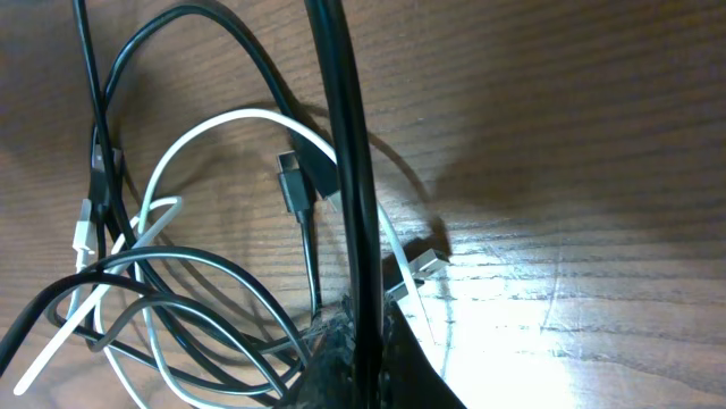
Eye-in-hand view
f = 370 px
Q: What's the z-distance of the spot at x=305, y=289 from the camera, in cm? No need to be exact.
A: 16
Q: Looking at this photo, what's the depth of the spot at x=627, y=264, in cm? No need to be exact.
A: 11
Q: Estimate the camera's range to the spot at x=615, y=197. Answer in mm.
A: 110
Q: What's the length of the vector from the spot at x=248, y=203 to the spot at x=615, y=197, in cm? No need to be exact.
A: 14
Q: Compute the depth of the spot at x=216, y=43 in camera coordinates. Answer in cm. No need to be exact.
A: 15
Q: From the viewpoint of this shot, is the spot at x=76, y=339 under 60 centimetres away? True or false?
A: true
